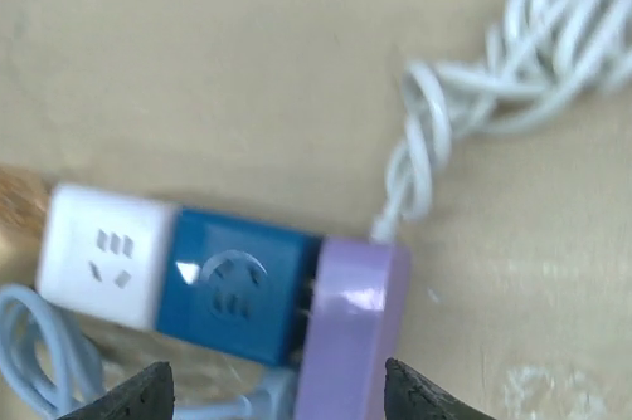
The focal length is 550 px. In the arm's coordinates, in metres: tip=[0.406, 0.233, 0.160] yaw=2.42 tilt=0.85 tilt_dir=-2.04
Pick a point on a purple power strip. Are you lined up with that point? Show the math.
Purple power strip: pixel (364, 270)
Where the gripper would land if lowered straight down: (333, 343)
Error right in the picture ≈ 0.013 m
Error up in the picture ≈ 0.030 m
Picture right, in the arm's axes = (cos(yaw), sin(yaw)) = (cos(2.42), sin(2.42)) = (-0.751, 0.661)
Picture up, in the arm's axes = (-sin(yaw), cos(yaw)) = (-0.661, -0.751)
Move = error right × picture right + error up × picture up = 0.013 × (-0.751, 0.661) + 0.030 × (-0.661, -0.751) = (-0.030, -0.014) m
Target = tip + move = (0.406, 0.233) + (-0.030, -0.014) = (0.376, 0.219) m
Distance to move = √((-0.030)² + (-0.014)²) = 0.033 m
Lined up (within 0.02 m)? 0.033 ≥ 0.02, so no
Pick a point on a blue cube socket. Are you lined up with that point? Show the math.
Blue cube socket: pixel (241, 267)
Where the gripper would land if lowered straight down: (333, 343)
Error right in the picture ≈ -0.038 m
Error up in the picture ≈ 0.032 m
Picture right, in the arm's axes = (cos(yaw), sin(yaw)) = (cos(2.42), sin(2.42)) = (-0.751, 0.661)
Picture up, in the arm's axes = (-sin(yaw), cos(yaw)) = (-0.661, -0.751)
Move = error right × picture right + error up × picture up = -0.038 × (-0.751, 0.661) + 0.032 × (-0.661, -0.751) = (0.007, -0.049) m
Target = tip + move = (0.406, 0.233) + (0.007, -0.049) = (0.413, 0.184) m
Distance to move = √(0.007² + (-0.049)²) = 0.049 m
Lined up (within 0.02 m)? 0.049 ≥ 0.02, so no
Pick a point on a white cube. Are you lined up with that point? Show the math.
White cube: pixel (107, 233)
Where the gripper would land if lowered straight down: (333, 343)
Error right in the picture ≈ -0.096 m
Error up in the picture ≈ 0.046 m
Picture right, in the arm's axes = (cos(yaw), sin(yaw)) = (cos(2.42), sin(2.42)) = (-0.751, 0.661)
Picture up, in the arm's axes = (-sin(yaw), cos(yaw)) = (-0.661, -0.751)
Move = error right × picture right + error up × picture up = -0.096 × (-0.751, 0.661) + 0.046 × (-0.661, -0.751) = (0.042, -0.098) m
Target = tip + move = (0.406, 0.233) + (0.042, -0.098) = (0.448, 0.135) m
Distance to move = √(0.042² + (-0.098)²) = 0.107 m
Lined up (within 0.02 m)? 0.107 ≥ 0.02, so no
